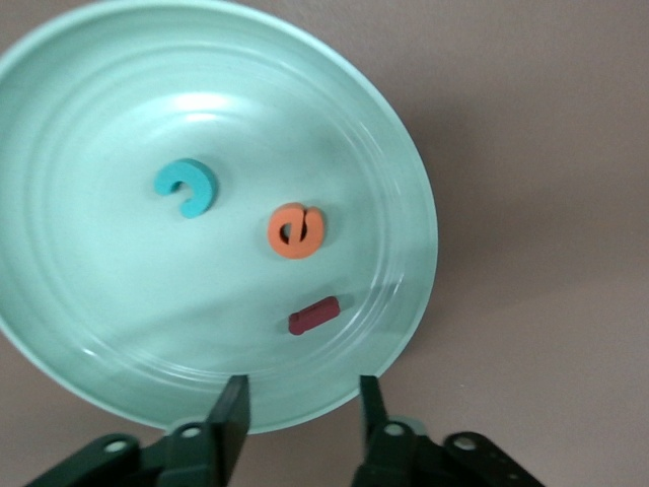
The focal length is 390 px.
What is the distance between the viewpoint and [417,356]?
223 mm

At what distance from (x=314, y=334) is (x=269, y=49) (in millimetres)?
132

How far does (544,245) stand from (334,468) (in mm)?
188

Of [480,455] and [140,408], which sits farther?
[140,408]

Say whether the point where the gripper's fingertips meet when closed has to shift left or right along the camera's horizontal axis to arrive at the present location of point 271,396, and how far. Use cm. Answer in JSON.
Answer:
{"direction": "left", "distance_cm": 1.9}

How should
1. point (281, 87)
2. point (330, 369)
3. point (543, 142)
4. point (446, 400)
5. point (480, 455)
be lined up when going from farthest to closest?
point (446, 400), point (330, 369), point (543, 142), point (281, 87), point (480, 455)

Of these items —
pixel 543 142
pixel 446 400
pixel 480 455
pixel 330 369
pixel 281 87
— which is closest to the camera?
pixel 480 455

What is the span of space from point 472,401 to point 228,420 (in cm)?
16.5

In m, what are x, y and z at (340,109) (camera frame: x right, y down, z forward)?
(0.005, -0.055, 0.156)

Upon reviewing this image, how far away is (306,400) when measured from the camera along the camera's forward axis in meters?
0.203

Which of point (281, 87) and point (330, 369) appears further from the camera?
point (330, 369)

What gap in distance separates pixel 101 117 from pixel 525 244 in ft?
0.669

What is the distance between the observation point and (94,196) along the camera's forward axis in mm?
173

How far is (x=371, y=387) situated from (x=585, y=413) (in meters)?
0.184

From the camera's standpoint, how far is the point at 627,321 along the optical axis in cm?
22.0

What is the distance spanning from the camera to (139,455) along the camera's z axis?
4.32 inches

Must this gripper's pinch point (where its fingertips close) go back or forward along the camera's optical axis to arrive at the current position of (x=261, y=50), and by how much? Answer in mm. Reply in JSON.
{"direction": "back", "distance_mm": 19}

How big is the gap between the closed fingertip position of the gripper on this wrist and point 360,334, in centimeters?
4.6

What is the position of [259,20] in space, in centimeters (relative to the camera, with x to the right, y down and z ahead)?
(-2.4, -7.8, 13.4)

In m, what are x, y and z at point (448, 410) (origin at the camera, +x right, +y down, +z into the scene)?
(0.074, 0.099, 0.239)

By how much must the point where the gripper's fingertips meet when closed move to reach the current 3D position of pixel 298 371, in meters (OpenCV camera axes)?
(-0.005, 0.003, 0.042)

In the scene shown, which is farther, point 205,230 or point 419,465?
point 205,230

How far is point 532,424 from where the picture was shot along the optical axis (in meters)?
0.247

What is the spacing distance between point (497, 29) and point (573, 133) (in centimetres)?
5.9

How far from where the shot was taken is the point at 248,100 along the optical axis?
0.161 meters

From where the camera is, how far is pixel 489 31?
0.161 m

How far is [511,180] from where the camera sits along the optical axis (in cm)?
18.6
